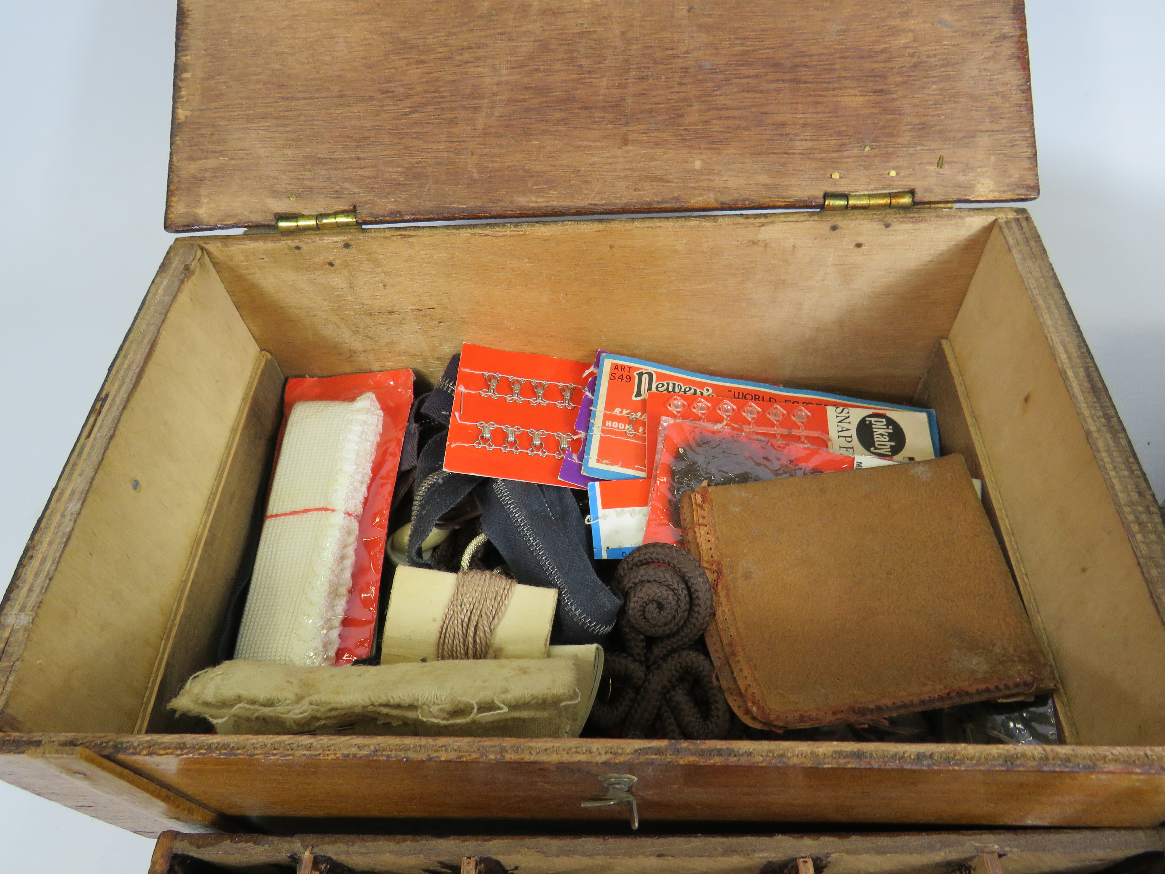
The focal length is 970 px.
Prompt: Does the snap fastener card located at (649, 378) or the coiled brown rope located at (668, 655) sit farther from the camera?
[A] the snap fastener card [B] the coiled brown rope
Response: [A] the snap fastener card

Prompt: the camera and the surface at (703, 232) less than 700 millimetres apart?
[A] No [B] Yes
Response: [B] Yes

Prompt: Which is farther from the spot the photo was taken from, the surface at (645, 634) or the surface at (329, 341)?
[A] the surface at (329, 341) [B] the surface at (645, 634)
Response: [A] the surface at (329, 341)

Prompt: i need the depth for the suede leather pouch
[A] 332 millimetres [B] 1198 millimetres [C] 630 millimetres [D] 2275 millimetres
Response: [A] 332 millimetres

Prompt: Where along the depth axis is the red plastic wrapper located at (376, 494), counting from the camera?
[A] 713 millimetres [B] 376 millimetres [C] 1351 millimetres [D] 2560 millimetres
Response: [B] 376 millimetres

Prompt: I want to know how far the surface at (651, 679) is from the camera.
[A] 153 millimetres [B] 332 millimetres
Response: [B] 332 millimetres

